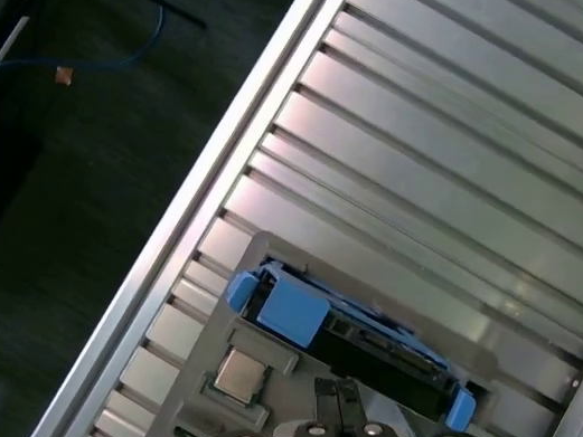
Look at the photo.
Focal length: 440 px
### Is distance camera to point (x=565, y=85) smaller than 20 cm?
Nope.

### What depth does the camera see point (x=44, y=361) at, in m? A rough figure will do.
1.14 m.

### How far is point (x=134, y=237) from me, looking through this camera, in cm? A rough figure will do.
115 cm.

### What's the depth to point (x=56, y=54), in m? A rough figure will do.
1.19 m.

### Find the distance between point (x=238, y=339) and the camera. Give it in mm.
335 mm.

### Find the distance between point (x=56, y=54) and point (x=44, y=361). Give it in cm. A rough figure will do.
80 cm.

